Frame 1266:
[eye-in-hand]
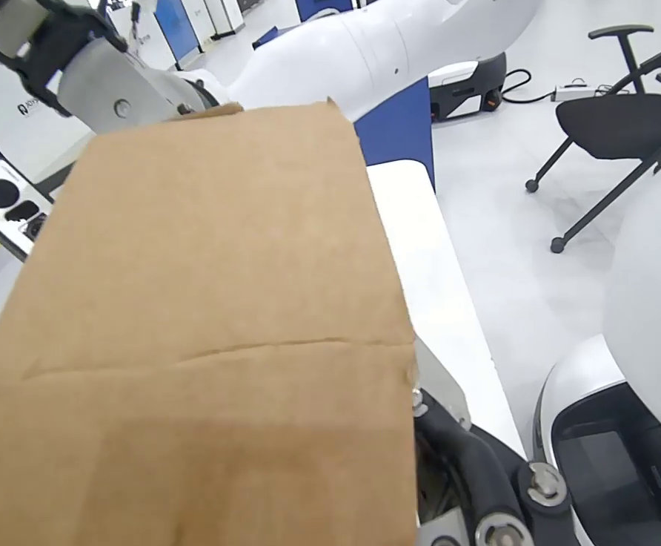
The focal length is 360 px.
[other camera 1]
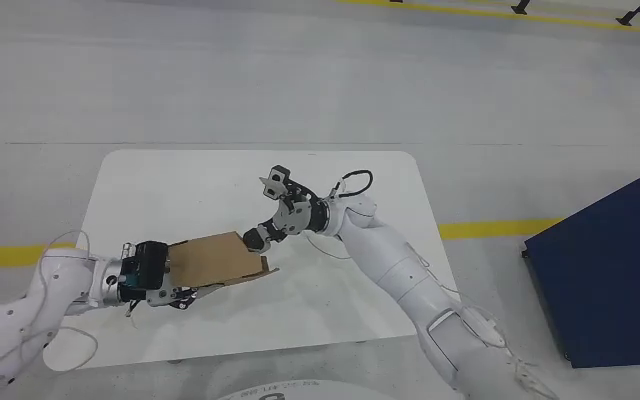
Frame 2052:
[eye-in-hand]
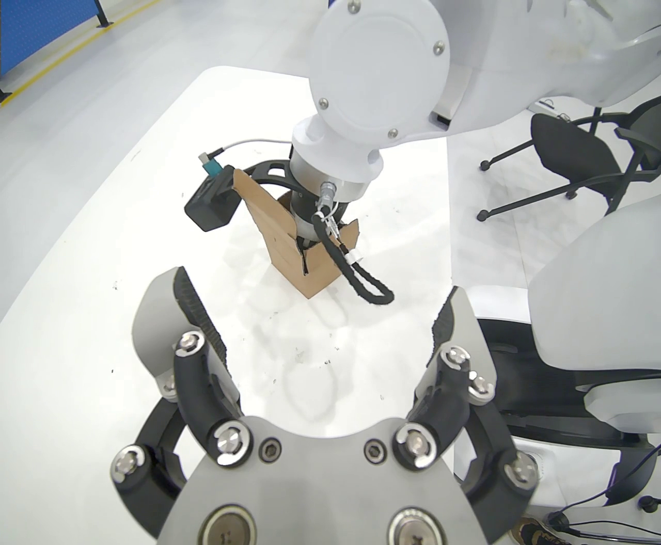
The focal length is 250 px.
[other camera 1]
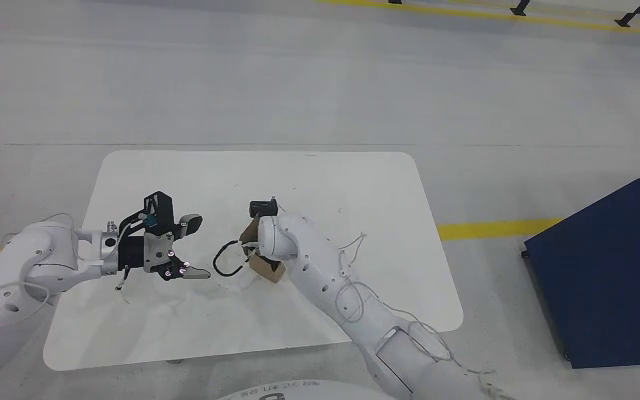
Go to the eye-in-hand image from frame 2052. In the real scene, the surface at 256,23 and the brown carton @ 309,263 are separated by 3.397 m, point to point.
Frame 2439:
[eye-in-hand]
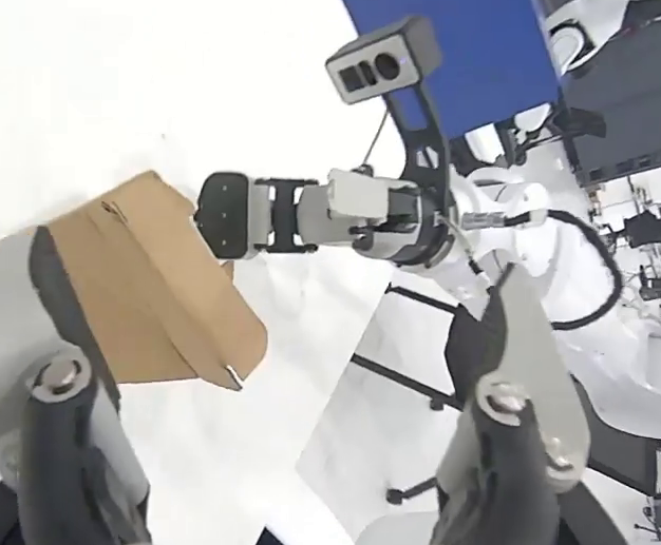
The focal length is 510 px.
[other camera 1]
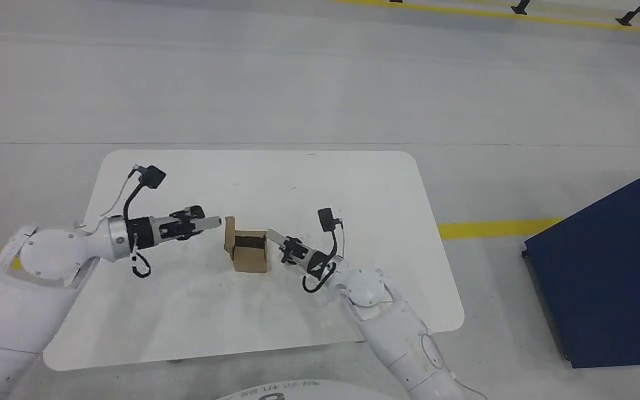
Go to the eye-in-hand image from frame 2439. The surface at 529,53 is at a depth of 1.384 m.
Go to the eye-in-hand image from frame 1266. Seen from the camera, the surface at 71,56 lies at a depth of 0.173 m.
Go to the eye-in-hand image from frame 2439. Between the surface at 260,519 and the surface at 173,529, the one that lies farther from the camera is the surface at 260,519.
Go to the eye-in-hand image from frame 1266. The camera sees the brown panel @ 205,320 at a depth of 0.072 m.
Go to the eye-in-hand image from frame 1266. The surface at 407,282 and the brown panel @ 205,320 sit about 0.411 m from each other.
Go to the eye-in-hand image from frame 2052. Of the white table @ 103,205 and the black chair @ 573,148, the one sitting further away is the black chair.
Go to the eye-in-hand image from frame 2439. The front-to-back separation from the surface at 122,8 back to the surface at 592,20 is 1.834 m.
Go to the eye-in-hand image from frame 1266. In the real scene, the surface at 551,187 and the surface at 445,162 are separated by 0.604 m, point to point.
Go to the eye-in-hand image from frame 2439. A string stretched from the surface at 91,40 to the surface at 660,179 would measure 7.104 m.
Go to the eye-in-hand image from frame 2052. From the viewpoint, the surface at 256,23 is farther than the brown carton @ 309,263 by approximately 2.091 m.
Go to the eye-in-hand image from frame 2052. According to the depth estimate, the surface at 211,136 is 0.470 m from the camera.
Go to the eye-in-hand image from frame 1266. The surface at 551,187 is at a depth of 1.602 m.
